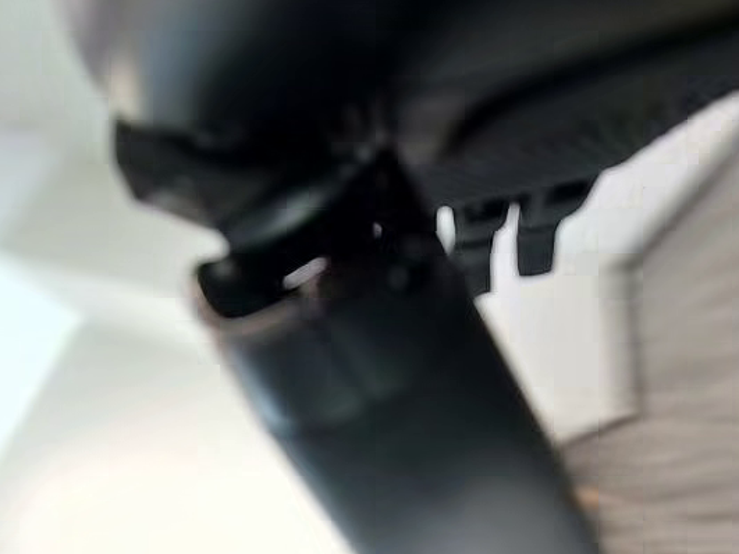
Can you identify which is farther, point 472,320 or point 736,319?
point 736,319

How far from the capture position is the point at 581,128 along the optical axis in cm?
6.3

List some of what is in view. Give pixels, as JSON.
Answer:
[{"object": "pale wall", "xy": [13, 66]}]

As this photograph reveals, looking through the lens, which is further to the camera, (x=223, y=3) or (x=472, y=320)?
(x=472, y=320)

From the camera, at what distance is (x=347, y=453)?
0.06 metres

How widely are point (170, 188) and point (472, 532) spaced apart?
0.218 feet

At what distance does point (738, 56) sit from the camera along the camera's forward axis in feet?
0.18

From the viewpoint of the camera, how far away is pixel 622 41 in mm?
50

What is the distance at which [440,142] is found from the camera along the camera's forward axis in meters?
0.06

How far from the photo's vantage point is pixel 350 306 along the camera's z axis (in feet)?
0.18

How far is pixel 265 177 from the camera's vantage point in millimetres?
54

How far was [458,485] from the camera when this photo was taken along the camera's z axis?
0.207ft

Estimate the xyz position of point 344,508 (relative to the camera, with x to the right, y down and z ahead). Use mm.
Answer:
(-4, 34, 60)

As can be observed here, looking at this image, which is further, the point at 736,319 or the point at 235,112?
the point at 736,319

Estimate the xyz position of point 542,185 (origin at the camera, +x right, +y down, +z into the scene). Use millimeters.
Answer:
(31, -16, 76)

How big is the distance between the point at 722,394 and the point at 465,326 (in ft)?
4.37

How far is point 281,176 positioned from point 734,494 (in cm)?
130.7

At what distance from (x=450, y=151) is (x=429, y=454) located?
46 millimetres
